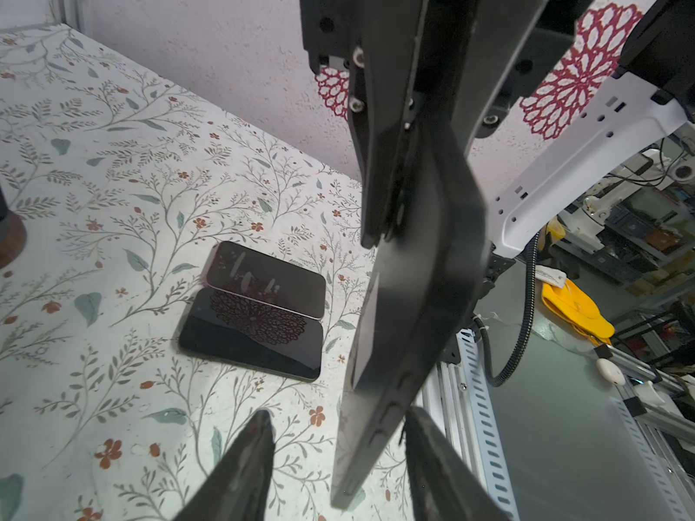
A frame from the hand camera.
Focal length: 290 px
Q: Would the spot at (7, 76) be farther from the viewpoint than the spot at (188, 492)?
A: yep
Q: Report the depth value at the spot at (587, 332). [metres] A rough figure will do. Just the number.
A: 0.67
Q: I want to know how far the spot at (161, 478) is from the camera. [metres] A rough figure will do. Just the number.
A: 0.22
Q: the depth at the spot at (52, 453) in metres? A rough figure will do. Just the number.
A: 0.20
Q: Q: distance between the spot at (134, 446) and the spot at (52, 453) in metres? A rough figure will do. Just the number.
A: 0.05
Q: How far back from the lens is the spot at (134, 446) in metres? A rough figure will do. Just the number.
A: 0.22
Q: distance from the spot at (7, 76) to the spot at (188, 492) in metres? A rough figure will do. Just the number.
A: 0.55
